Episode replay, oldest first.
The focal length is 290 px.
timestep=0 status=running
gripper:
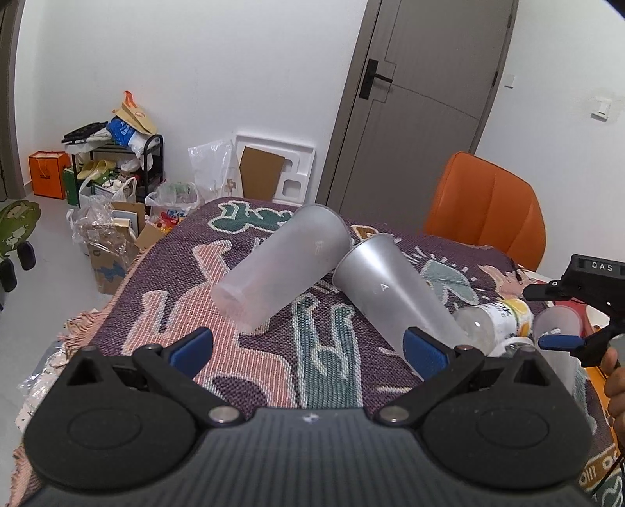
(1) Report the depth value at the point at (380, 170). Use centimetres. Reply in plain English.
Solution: From the look of it, the point at (380, 170) is 156.1 cm from the camera.
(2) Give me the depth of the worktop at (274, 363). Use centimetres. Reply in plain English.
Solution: The z-distance from the camera to the worktop at (274, 363) is 23.8 cm.
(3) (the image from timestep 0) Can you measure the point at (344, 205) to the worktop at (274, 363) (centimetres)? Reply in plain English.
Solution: The distance from the point at (344, 205) to the worktop at (274, 363) is 152.9 cm.
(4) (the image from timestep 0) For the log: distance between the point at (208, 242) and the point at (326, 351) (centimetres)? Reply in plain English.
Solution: The point at (208, 242) and the point at (326, 351) sit about 19.8 cm from each other.
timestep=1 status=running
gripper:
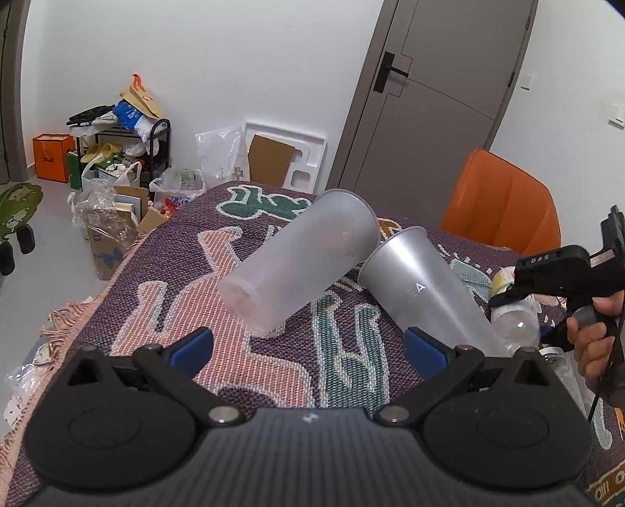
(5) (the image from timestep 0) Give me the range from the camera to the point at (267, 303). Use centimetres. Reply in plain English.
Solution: Seen from the camera, the point at (267, 303) lies at a depth of 25.8 cm.
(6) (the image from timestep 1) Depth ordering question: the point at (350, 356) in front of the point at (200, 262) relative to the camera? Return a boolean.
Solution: true
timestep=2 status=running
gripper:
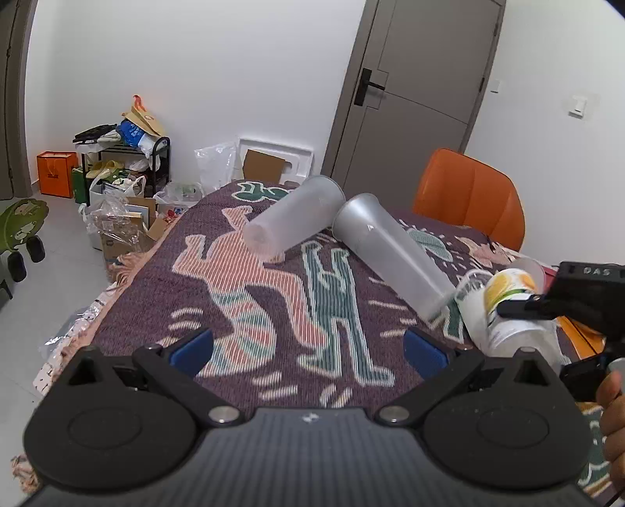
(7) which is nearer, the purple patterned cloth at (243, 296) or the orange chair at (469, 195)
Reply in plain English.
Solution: Of the purple patterned cloth at (243, 296) and the orange chair at (469, 195), the lower depth value goes to the purple patterned cloth.
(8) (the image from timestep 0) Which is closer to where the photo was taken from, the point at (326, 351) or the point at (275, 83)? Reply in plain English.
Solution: Of the two, the point at (326, 351) and the point at (275, 83), the one nearest the camera is the point at (326, 351).
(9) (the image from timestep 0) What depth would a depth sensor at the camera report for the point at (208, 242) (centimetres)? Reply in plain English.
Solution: In camera coordinates, the point at (208, 242) has a depth of 34.9 cm.
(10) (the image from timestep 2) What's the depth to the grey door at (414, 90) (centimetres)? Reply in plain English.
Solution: Measured from the camera, the grey door at (414, 90) is 139.1 cm away.
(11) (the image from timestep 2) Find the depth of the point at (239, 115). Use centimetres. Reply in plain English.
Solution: From the lens, the point at (239, 115) is about 149.6 cm away.
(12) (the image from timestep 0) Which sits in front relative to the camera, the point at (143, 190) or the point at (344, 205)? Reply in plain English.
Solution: For the point at (143, 190) versus the point at (344, 205), closer to the camera is the point at (143, 190).
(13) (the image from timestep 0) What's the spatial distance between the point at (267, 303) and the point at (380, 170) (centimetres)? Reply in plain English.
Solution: From the point at (267, 303) to the point at (380, 170) it is 148.1 cm.
